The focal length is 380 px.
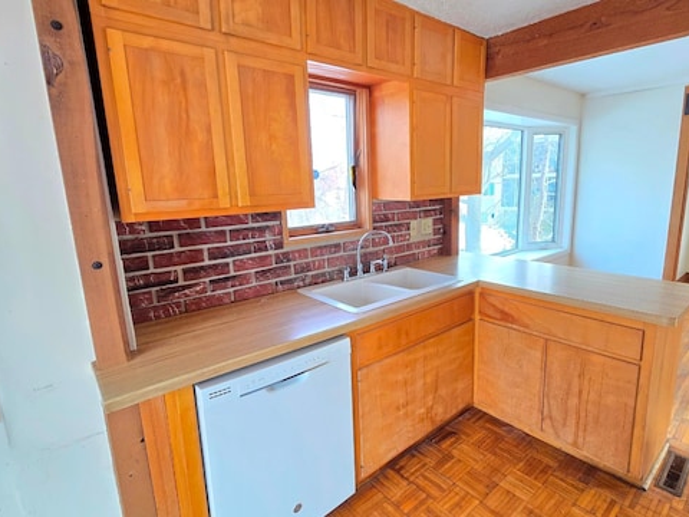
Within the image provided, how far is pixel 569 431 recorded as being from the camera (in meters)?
1.77

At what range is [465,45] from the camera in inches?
84.7

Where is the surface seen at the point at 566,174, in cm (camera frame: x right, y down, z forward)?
(249, -94, 399)

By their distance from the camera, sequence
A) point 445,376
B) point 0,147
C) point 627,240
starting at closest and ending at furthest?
point 0,147 → point 445,376 → point 627,240

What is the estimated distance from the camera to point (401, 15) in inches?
73.2

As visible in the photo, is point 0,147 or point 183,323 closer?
point 0,147

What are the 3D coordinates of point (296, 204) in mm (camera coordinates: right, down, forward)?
(-194, -229, 1651)

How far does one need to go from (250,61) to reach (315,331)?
103 cm

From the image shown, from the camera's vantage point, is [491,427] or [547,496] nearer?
[547,496]

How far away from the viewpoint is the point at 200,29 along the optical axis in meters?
1.34

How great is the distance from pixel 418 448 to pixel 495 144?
2.72m

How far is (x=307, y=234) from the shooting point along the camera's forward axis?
2069 mm

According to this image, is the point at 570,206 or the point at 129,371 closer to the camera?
the point at 129,371

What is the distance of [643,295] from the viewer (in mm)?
1586

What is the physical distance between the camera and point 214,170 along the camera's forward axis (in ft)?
4.72

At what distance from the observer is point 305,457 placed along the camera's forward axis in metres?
1.46

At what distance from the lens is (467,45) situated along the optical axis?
85.1 inches

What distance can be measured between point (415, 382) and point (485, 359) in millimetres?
522

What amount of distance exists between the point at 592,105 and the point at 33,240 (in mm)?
4754

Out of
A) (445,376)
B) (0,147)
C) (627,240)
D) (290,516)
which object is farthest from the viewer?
(627,240)

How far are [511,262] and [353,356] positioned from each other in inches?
55.8

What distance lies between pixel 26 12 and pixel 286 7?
800mm

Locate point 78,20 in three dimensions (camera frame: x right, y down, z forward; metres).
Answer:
(-0.72, -0.65, 1.12)
